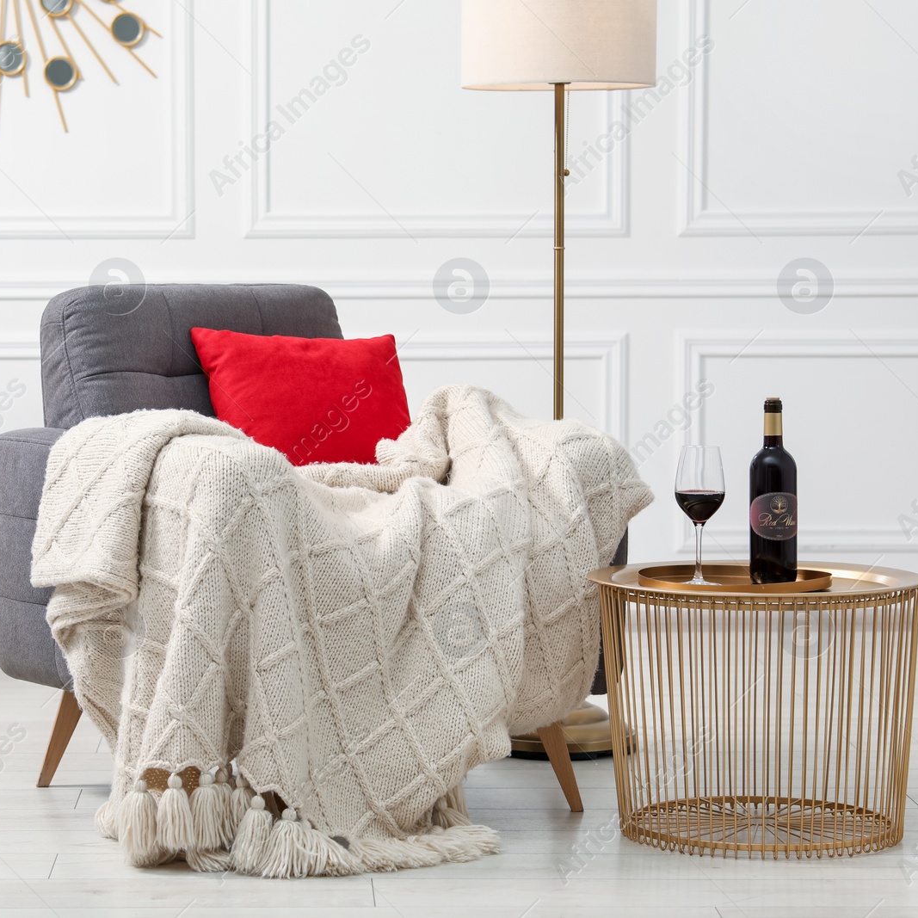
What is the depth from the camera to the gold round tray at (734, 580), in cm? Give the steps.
Edge pixels: (638, 575), (831, 581)
Actual size across the line of sight ≈ 26.3 cm
Size in the image = √((831 - 638)² + (581 - 575)²) = 193 px
Focal length ≈ 2610 px
Depth = focal length · actual size / size in the image = 2610 · 26.3 / 193 = 355.7 cm
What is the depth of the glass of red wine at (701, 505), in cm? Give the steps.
Edge pixels: (699, 445), (699, 584)
Actual size across the line of sight ≈ 19.1 cm
Size in the image = 584 - 445 = 139 px
Depth = focal length · actual size / size in the image = 2610 · 19.1 / 139 = 358.6 cm
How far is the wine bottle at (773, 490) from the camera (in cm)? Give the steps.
Edge pixels: (773, 397), (773, 583)
Actual size across the line of sight ≈ 24.5 cm
Size in the image = 583 - 397 = 186 px
Depth = focal length · actual size / size in the image = 2610 · 24.5 / 186 = 343.8 cm
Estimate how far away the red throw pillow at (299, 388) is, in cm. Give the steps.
Edge pixels: (209, 395), (406, 402)
Actual size across the line of sight ≈ 34.7 cm
Size in the image = √((406 - 209)² + (402 - 395)²) = 197 px
Depth = focal length · actual size / size in the image = 2610 · 34.7 / 197 = 459.7 cm
